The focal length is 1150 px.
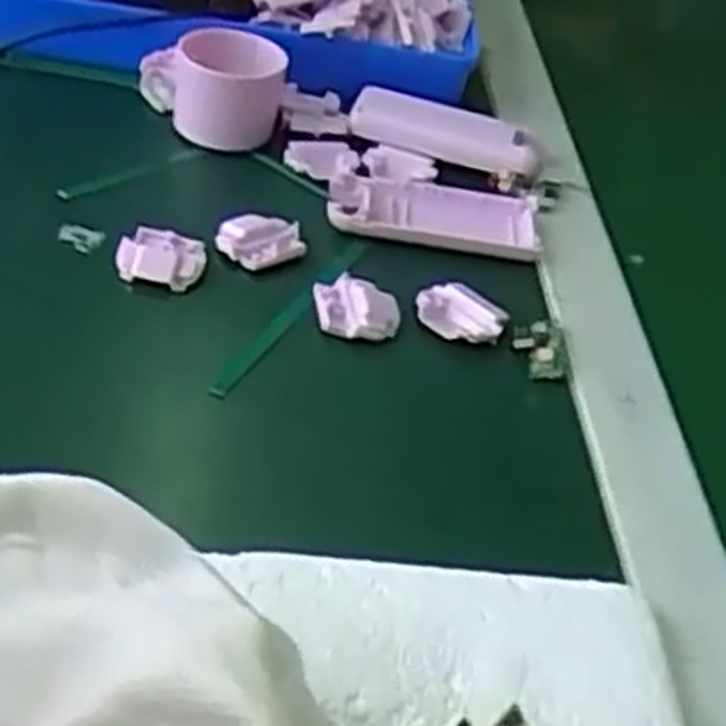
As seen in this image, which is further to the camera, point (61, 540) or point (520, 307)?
point (520, 307)

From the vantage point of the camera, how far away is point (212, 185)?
58.6cm

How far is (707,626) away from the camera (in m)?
0.421

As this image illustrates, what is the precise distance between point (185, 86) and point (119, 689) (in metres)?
0.438

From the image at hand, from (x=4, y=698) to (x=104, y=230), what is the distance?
0.337 m

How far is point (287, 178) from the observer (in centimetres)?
59.4

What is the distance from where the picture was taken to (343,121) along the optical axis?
2.049ft

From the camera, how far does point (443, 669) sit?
0.368 m

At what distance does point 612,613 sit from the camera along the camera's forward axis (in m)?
0.401

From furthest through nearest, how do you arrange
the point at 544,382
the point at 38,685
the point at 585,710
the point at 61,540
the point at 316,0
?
1. the point at 316,0
2. the point at 544,382
3. the point at 585,710
4. the point at 61,540
5. the point at 38,685

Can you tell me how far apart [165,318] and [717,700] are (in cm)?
27.8

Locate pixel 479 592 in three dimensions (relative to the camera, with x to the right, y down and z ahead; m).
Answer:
(0.040, 0.079, 0.398)

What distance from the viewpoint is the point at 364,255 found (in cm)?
55.2

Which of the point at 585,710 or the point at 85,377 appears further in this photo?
the point at 85,377

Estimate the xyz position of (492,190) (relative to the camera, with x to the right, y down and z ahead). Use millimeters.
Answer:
(67, -89, 605)

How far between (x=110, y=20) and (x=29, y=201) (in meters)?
0.131

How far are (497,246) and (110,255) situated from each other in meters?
0.189

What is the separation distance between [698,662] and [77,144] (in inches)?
15.48

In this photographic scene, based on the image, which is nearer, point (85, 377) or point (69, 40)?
point (85, 377)

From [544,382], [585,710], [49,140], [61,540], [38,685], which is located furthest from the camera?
[49,140]

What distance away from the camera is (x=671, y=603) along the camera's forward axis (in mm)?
437

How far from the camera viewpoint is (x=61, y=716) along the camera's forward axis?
21.8 centimetres

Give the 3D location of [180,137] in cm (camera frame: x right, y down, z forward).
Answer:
(-9.8, -12.1, 61.0)
